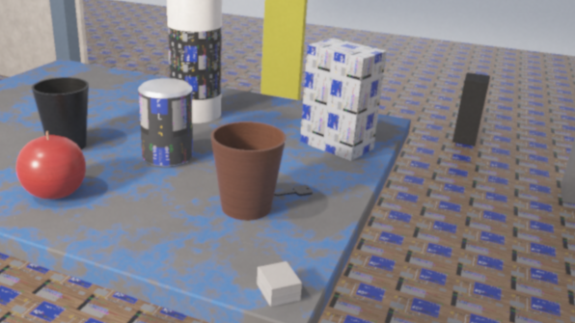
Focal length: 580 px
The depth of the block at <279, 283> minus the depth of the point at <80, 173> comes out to -14 cm.
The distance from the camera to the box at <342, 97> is 84 cm.
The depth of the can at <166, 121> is 77 cm.
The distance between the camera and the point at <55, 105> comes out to 78 cm.
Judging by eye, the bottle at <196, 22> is 89 cm from the camera.
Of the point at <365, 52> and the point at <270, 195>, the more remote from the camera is the point at <365, 52>.
